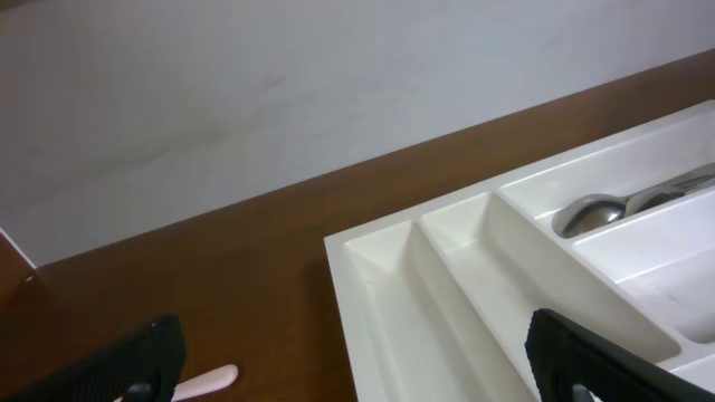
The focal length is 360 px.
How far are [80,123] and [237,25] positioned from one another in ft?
0.904

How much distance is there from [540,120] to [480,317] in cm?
42.8

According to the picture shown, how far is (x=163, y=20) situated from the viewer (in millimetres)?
491

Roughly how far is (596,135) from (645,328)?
1.132 feet

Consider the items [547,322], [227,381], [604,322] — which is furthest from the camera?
[227,381]

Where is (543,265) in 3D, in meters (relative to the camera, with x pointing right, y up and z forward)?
(0.153, -0.053, 0.300)

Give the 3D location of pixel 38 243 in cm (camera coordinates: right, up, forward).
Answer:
(-53.5, -7.0, 59.8)

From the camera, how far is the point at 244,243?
0.496 metres

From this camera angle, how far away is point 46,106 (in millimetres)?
515

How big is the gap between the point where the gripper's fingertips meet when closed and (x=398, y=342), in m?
0.226

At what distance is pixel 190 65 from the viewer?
51.9 cm

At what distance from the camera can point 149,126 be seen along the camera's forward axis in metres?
0.546

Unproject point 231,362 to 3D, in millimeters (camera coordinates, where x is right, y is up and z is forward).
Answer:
(-115, -145, 325)

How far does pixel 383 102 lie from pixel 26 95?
1.685 feet

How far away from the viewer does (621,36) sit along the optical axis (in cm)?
58.6

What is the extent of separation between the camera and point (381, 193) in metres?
0.509

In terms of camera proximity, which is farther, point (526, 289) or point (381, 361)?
point (526, 289)

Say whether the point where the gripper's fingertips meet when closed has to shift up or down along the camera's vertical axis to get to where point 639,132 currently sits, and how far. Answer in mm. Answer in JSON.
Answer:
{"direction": "up", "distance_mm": 105}

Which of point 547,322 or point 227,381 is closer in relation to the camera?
point 547,322

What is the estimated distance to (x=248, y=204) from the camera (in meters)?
0.599

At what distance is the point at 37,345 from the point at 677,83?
37.06 inches

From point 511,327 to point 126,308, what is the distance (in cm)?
43.6

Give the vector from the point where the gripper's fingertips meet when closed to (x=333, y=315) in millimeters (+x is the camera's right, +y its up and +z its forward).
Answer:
(-23, -73, 244)

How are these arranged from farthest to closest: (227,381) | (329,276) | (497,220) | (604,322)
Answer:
(329,276) > (497,220) > (227,381) > (604,322)

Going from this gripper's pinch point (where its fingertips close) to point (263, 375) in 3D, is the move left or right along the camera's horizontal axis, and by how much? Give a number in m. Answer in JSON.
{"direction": "left", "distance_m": 0.080}

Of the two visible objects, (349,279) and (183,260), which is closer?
(349,279)

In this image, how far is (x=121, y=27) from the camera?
48.7cm
